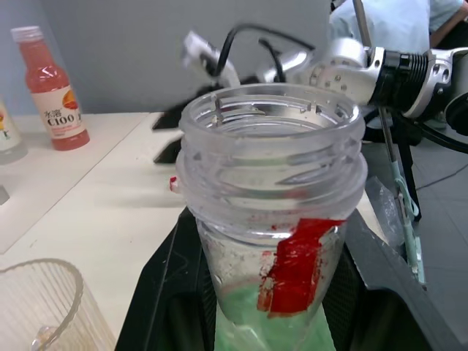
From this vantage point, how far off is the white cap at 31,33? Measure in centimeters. I'd say 43.9 cm.
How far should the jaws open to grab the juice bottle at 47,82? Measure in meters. I'd say 0.063 m.
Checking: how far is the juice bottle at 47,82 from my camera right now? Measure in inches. It's 18.4 in away.
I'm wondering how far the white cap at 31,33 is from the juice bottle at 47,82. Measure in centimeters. They're about 7.3 cm apart.
